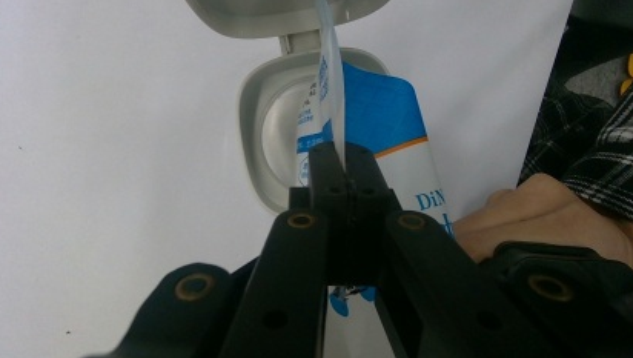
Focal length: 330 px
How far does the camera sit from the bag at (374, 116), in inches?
5.5
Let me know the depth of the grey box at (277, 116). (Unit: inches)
6.6
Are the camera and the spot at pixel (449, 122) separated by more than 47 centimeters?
nope
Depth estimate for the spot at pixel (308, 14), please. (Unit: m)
0.137
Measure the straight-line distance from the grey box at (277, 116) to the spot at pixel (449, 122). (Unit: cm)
15.0
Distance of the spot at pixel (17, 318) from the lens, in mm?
251
